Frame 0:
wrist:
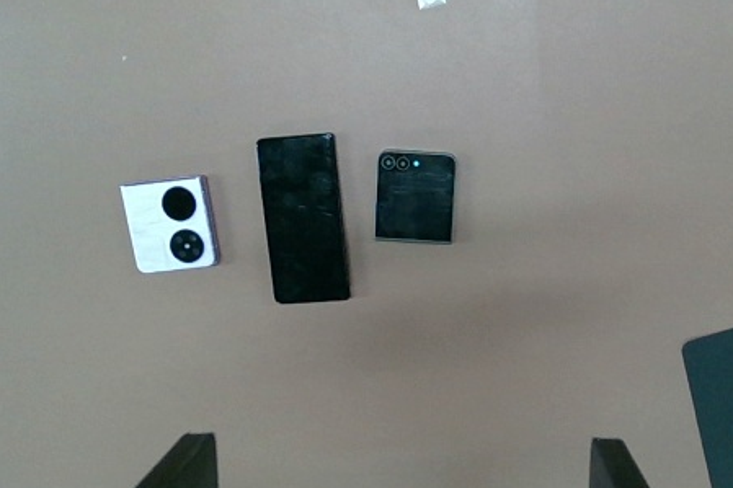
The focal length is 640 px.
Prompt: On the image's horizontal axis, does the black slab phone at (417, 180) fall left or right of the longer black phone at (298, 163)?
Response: right

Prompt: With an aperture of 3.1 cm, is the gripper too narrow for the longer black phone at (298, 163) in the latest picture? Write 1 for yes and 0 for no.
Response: 1

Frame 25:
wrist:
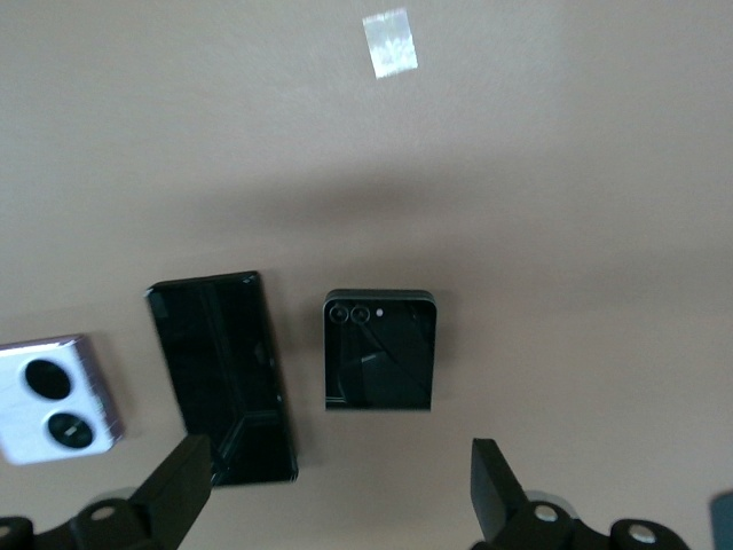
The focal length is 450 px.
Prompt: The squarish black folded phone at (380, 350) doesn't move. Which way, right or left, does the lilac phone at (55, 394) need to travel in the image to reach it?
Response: right

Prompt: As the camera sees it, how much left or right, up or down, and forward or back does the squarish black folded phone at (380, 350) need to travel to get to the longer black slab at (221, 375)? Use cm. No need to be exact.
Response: left 11 cm, down 2 cm and forward 1 cm

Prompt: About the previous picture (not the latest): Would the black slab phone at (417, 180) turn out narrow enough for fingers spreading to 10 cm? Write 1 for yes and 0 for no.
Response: 1

